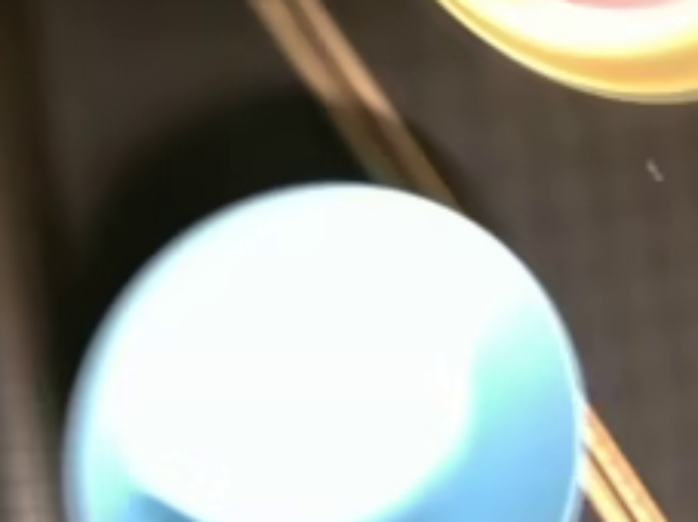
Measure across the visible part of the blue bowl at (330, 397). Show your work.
Physical span ≈ 12.0 cm
Opposite edges: (69, 428), (579, 428)
Span in the image = 579 - 69 = 510 px
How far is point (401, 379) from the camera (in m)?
0.276
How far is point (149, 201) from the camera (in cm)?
26.2
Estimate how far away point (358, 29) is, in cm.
28.0
